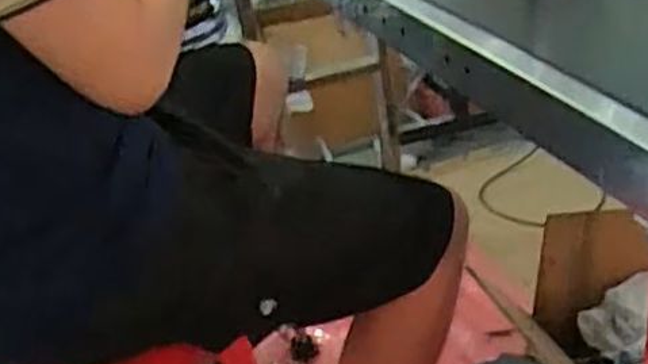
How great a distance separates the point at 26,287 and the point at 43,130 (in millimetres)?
161

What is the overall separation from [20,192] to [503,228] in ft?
4.59

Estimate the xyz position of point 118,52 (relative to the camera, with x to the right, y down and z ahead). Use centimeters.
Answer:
(-15.3, -9.8, 65.9)

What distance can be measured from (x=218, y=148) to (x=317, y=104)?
129.9cm

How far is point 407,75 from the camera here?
91.09 inches

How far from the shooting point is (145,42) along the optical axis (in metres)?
0.66

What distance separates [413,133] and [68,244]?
162.4 cm

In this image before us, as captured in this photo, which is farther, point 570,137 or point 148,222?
point 148,222

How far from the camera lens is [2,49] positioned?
67.9cm

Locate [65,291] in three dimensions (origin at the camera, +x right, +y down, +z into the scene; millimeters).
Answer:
(-234, 101, 803)

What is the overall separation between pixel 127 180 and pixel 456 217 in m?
0.40

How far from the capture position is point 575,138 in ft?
1.76

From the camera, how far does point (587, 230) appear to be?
104.8 centimetres

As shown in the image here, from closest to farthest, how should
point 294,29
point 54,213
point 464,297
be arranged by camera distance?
1. point 54,213
2. point 464,297
3. point 294,29

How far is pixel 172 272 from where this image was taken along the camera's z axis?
33.33 inches

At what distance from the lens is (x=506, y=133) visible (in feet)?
6.96

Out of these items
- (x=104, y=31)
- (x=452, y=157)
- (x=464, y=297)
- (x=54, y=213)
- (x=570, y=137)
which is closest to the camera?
(x=570, y=137)

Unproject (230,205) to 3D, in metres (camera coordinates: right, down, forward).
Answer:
(-0.090, 0.023, 0.838)

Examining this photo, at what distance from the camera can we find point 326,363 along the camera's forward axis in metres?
1.55

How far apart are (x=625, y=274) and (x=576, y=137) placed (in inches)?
23.60

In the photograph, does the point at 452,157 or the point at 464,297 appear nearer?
the point at 464,297

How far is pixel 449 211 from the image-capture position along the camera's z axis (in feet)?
3.25

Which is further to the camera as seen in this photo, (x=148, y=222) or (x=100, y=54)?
(x=148, y=222)
